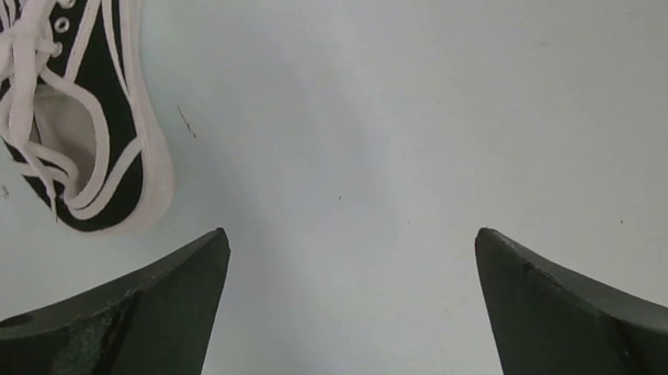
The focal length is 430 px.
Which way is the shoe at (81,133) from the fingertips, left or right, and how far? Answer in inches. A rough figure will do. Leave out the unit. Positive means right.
-6
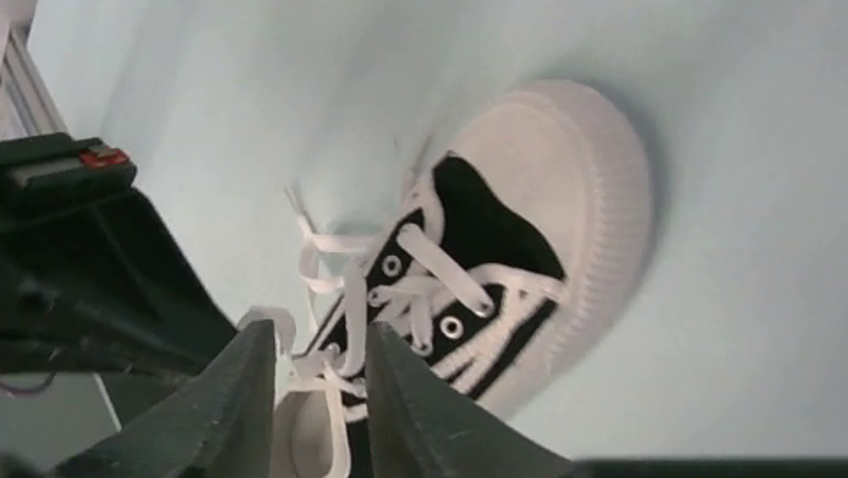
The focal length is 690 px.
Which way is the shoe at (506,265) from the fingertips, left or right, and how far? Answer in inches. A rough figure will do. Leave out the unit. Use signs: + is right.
3
